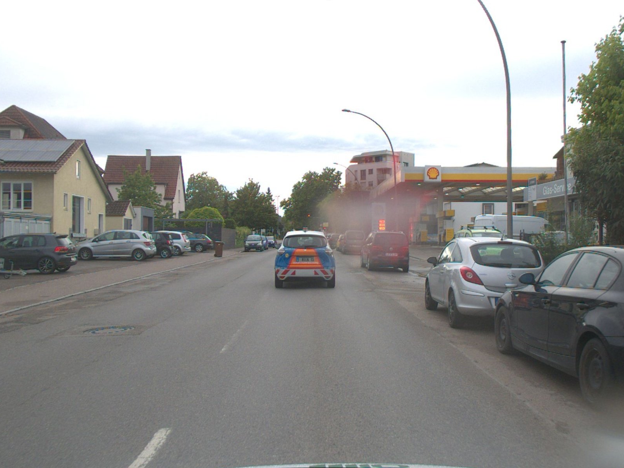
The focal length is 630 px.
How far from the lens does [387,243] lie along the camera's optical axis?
26.2 m

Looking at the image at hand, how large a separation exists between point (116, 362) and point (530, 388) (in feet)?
15.7

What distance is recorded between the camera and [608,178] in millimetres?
12441

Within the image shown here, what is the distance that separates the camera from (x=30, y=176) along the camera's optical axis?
33231 mm

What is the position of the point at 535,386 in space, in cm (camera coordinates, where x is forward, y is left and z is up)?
(629, -225, -146)

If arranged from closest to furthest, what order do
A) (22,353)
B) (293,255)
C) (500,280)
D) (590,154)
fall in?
(22,353) → (500,280) → (590,154) → (293,255)

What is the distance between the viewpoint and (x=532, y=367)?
717cm

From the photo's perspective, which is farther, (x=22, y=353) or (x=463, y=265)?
(x=463, y=265)

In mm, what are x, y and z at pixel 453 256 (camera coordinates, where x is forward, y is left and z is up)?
(11142, -2511, -383)

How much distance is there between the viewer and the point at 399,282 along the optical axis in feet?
65.6

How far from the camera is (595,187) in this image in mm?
13142

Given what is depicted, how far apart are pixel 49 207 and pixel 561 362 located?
31489 millimetres

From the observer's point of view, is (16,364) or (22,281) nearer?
(16,364)

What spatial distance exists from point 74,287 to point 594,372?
53.0 ft

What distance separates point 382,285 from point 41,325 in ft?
32.8

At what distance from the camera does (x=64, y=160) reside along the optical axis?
34204mm

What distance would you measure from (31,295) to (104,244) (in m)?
18.0

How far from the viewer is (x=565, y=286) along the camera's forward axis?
21.2ft

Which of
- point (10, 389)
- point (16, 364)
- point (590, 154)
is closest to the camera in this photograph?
point (10, 389)

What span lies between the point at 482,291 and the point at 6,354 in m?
6.90

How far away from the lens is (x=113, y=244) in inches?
1343

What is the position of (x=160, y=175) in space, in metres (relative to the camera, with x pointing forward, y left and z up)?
(76.98, 18.36, 6.81)
